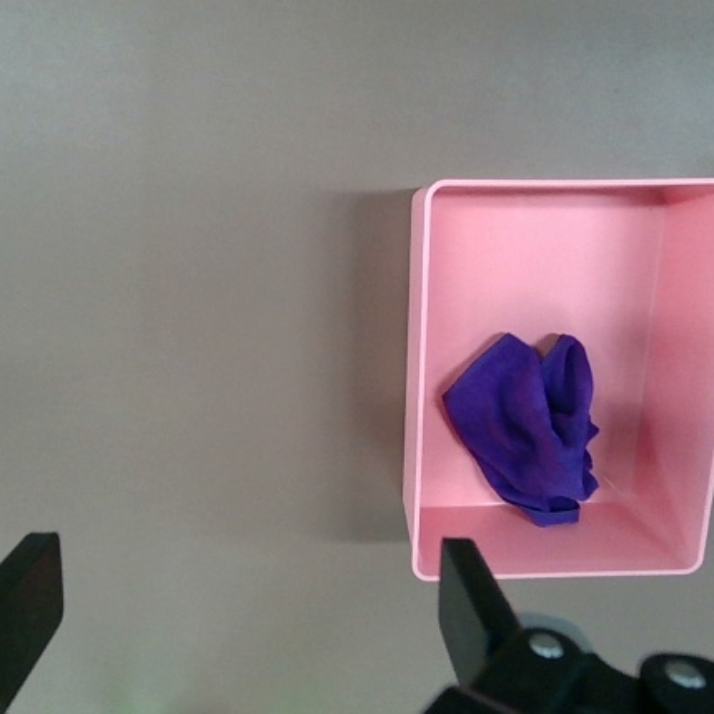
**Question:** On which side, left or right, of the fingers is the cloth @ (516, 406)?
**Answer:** right

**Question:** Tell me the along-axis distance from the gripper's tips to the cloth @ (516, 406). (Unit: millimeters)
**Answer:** 383 millimeters

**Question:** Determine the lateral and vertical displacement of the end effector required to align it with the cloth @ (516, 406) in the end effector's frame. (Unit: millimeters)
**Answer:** right 201 millimeters, down 62 millimeters

